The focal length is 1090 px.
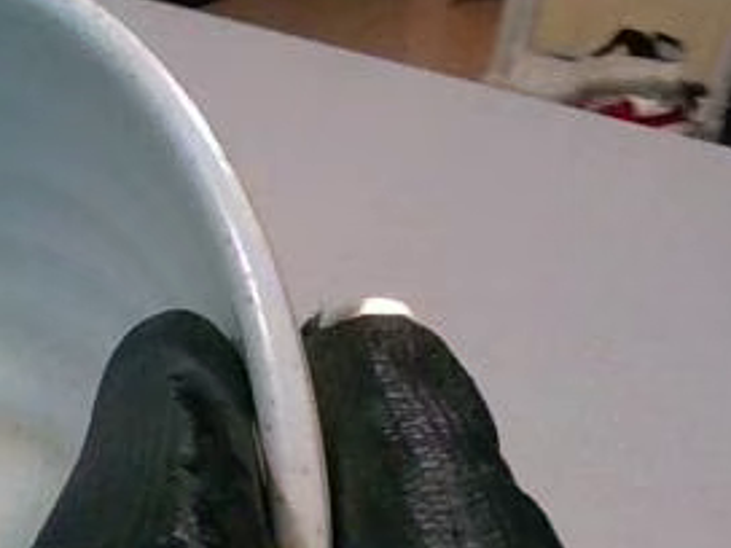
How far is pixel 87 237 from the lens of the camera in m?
0.119

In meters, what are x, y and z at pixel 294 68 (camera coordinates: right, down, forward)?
(-0.056, -0.159, 0.852)

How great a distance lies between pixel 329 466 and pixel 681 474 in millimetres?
371

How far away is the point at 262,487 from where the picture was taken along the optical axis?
7.0cm

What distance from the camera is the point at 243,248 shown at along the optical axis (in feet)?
0.269

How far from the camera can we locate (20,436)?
0.433 feet

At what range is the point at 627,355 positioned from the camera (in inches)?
19.60

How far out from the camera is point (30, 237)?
126mm

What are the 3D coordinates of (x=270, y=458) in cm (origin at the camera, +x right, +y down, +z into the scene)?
(-0.6, 1.2, 7.3)

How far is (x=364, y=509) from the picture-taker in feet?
0.226

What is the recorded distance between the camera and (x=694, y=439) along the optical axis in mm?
447

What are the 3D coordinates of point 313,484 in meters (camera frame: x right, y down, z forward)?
(-0.004, 0.014, 0.072)

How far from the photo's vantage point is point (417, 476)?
0.069 meters
